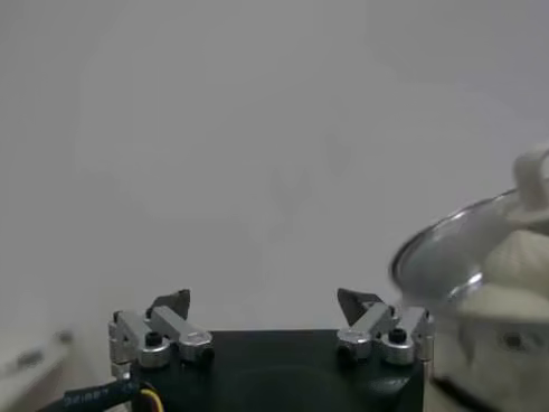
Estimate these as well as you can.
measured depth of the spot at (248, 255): 60.9 centimetres
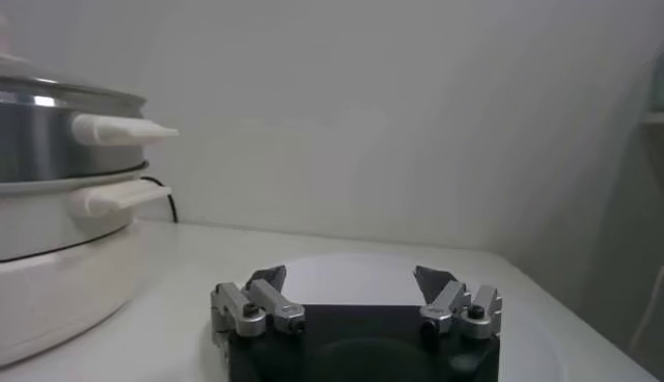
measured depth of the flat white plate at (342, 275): 44.4 centimetres
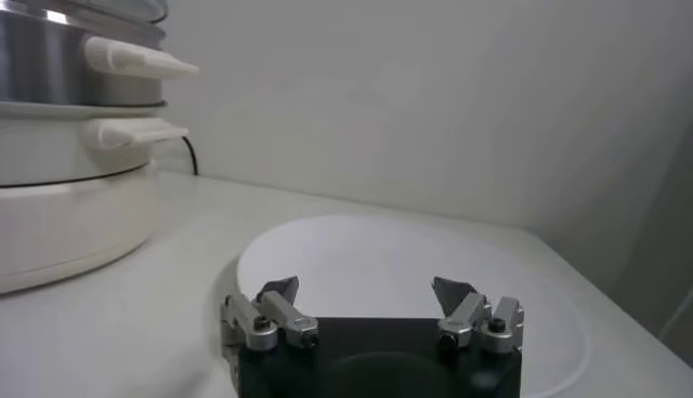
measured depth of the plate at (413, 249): 44.4 centimetres
